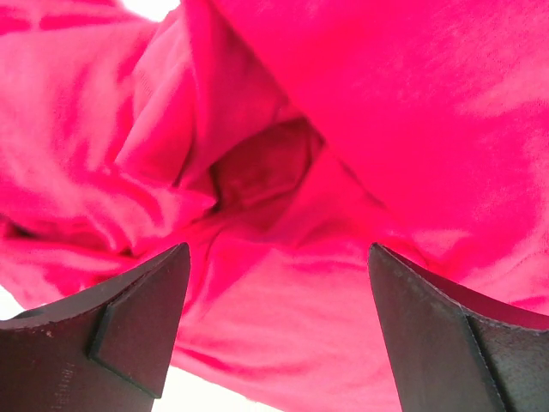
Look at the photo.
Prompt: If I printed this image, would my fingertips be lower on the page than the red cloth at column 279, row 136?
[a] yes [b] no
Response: a

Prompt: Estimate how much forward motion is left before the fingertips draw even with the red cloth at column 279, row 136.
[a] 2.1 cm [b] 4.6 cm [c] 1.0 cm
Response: b

